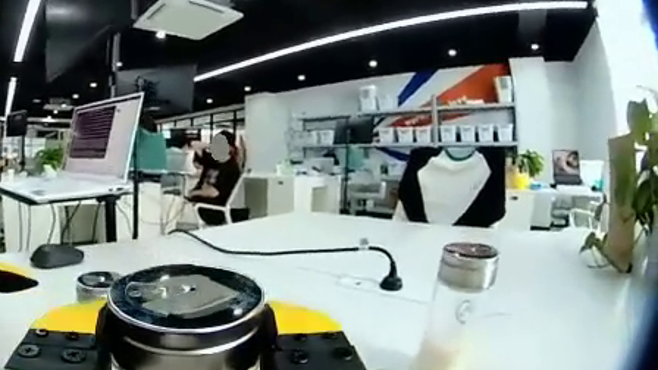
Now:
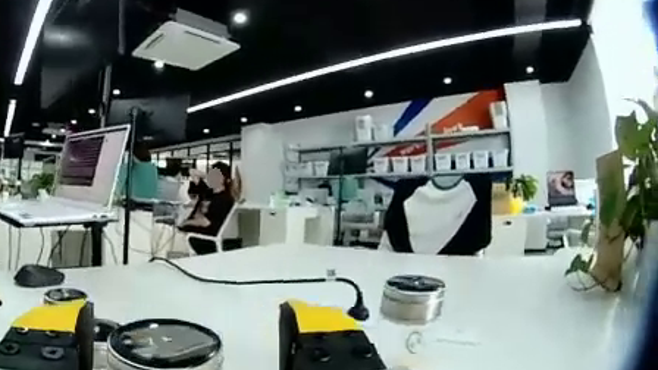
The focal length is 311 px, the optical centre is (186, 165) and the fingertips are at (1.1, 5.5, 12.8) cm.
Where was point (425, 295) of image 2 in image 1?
[482, 262]
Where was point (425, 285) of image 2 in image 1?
[482, 252]
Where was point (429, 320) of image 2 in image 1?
[485, 288]
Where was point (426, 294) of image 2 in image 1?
[483, 261]
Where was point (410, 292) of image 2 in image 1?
[471, 260]
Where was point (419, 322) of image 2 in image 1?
[478, 289]
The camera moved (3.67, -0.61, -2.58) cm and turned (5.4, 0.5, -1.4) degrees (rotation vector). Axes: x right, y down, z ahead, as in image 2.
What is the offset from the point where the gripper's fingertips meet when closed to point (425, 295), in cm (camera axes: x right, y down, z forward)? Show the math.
In image 1: (482, 262)
Lens distortion: too large to triangulate
Estimated depth ≈ 14.9 cm
Right of the camera ≈ 16.1 cm
Down from the camera ≈ 8.8 cm
Offset = (right, down, depth) - fingertips = (16.1, 8.8, 14.9) - (1.1, 5.5, 12.8) = (15.0, 3.3, 2.1) cm
Between the fingers? no
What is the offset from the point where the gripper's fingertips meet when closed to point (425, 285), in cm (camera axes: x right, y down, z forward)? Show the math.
In image 1: (482, 252)
Lens distortion: too large to triangulate
Estimated depth ≈ 16.3 cm
Right of the camera ≈ 17.3 cm
Down from the camera ≈ 8.7 cm
Offset = (right, down, depth) - fingertips = (17.3, 8.7, 16.3) - (1.1, 5.5, 12.8) = (16.2, 3.2, 3.5) cm
Between the fingers? no
